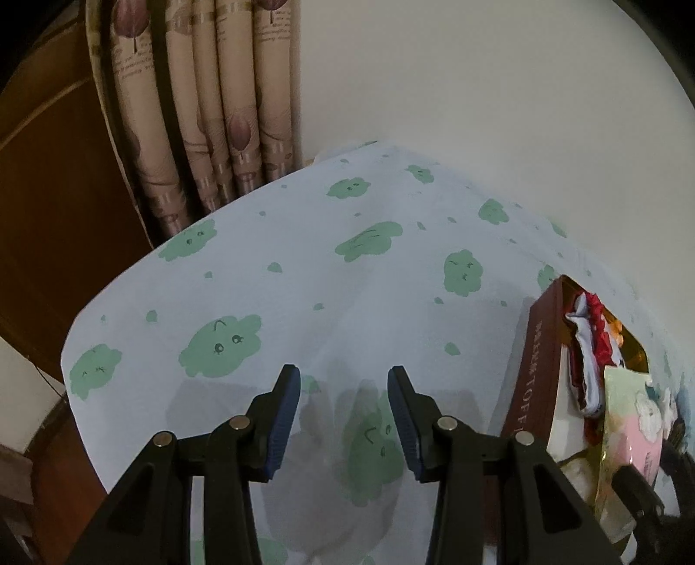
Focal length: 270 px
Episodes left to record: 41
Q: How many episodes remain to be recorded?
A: 41 episodes
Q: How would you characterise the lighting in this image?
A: Rather dim, with soft shadows
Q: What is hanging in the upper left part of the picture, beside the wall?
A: A patterned curtain
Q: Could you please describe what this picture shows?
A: A black two-fingered gripper is held over a bed-like surface covered in a pale sheet with green cartoon faces, with a dark red box of assorted items on the right.
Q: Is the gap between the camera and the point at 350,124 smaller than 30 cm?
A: No.
